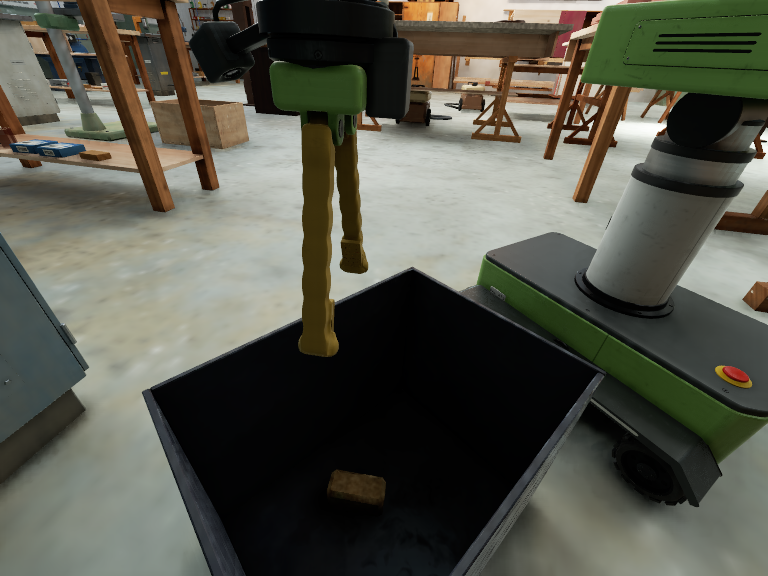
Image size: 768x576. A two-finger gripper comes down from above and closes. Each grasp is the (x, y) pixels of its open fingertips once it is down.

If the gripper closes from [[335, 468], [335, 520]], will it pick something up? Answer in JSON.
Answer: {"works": true}

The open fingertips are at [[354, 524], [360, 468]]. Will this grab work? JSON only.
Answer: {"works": true}

